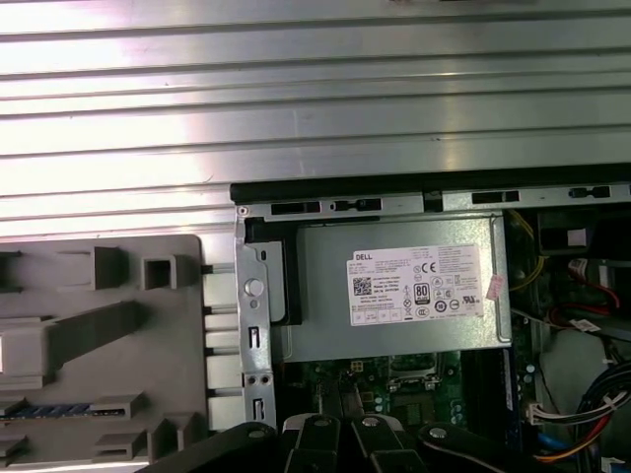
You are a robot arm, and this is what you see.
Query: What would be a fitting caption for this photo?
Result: An opened desktop computer lies on a ridged metal surface beside a grey tray, with a gripper at the bottom edge.
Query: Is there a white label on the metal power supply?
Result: Yes, a white label is stuck on the power supply.
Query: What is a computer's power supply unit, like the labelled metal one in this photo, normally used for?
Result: Supplying electrical power to computer components
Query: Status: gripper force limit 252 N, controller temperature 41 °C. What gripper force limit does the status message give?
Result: The gripper force limit is 252 N.
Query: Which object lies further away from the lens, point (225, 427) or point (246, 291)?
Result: Between point (225, 427) and point (246, 291), the one lying at greater depth is point (225, 427).
